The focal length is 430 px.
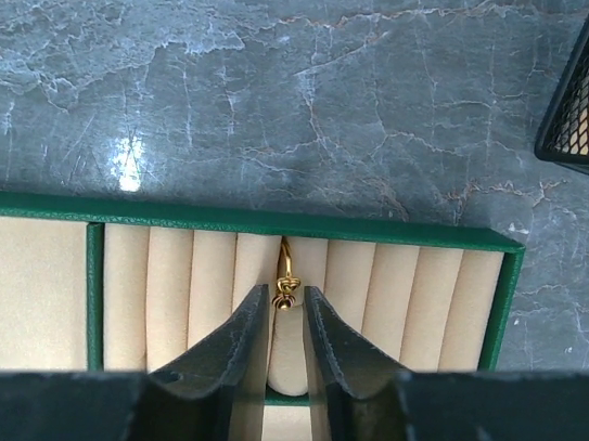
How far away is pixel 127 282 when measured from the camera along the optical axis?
14.3cm

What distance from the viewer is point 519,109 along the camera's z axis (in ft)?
0.53

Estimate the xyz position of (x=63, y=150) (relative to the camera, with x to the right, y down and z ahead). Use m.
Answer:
(-0.083, -0.025, 0.151)

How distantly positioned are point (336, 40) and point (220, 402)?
134 millimetres

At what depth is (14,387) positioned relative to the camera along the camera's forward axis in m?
0.03

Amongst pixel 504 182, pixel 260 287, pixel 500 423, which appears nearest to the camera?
pixel 500 423

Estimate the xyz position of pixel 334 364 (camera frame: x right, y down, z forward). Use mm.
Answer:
(8, 27, 79)

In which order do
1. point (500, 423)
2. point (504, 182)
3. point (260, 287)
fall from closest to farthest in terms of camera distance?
point (500, 423)
point (260, 287)
point (504, 182)

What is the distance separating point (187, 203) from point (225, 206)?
14 millimetres

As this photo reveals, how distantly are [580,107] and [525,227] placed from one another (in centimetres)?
4.9

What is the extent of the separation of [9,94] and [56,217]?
0.05 meters

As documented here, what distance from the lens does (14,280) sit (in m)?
0.15

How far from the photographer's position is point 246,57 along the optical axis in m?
0.15

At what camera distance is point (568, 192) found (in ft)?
0.56

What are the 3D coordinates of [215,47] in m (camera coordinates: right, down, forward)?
(-0.027, -0.060, 0.148)

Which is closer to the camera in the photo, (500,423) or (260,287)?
(500,423)

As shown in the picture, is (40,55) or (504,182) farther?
(504,182)

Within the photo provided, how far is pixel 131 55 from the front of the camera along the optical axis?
14.6cm

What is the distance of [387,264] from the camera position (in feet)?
0.49

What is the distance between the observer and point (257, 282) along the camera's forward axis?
147mm

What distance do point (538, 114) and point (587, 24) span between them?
3.4 cm

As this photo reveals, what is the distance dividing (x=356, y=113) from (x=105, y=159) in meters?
0.09
